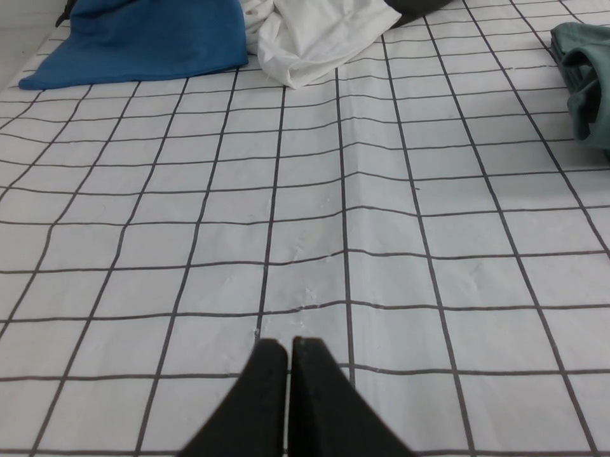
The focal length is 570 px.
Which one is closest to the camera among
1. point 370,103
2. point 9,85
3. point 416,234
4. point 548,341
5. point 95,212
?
point 548,341

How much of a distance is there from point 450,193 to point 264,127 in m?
0.165

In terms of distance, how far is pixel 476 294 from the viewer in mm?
304

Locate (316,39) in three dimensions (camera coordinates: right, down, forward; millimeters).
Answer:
(10, -180, 550)

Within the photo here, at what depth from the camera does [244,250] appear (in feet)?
1.126

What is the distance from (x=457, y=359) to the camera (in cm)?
27.3

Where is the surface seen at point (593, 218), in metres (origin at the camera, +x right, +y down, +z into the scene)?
(0.168, -0.006, 0.346)

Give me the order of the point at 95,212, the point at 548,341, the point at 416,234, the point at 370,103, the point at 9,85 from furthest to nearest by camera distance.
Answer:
the point at 9,85, the point at 370,103, the point at 95,212, the point at 416,234, the point at 548,341

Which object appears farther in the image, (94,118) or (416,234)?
(94,118)

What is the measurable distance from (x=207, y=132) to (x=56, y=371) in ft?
0.791

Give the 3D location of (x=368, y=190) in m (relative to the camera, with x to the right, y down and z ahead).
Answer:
(0.041, -0.025, 0.374)

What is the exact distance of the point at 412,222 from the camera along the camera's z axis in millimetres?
354

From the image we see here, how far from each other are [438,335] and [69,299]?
7.99 inches

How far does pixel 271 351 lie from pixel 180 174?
1.073ft

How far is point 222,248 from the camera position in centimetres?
34.7

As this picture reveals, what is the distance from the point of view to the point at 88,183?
1.358 feet

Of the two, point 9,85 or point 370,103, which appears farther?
point 9,85

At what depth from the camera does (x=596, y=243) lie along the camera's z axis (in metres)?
0.330

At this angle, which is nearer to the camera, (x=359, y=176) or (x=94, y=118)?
(x=359, y=176)

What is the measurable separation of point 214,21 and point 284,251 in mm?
312

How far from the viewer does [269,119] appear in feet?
1.555

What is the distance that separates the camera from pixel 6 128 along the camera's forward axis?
1.580ft

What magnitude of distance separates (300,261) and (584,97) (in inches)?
8.04
